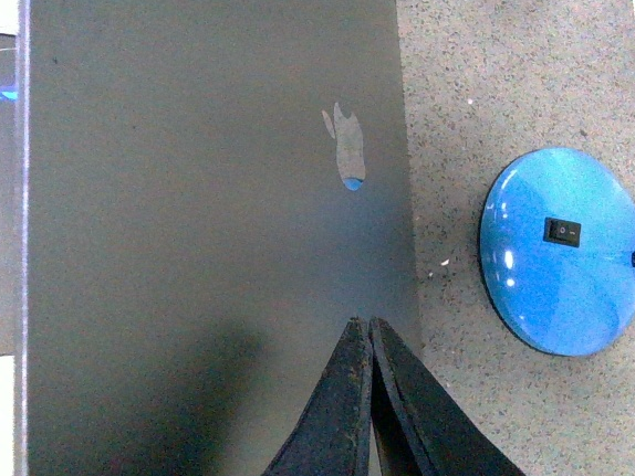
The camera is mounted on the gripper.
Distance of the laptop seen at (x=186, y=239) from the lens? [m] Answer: 0.091
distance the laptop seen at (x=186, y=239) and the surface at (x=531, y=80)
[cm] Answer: 30.2
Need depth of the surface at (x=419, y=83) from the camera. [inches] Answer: 10.7
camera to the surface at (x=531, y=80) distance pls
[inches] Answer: 12.1
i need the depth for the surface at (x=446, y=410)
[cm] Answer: 7.1
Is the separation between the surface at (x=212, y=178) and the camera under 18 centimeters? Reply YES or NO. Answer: YES
